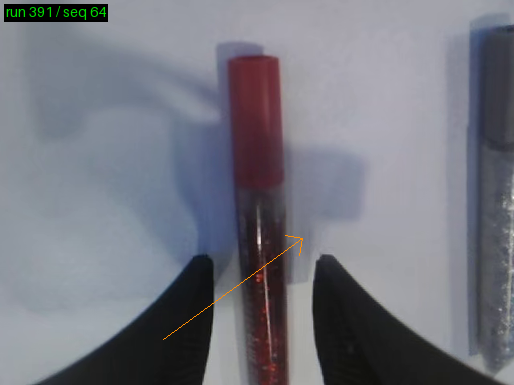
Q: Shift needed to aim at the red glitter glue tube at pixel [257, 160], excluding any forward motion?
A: left: 0.2 cm, up: 4.1 cm
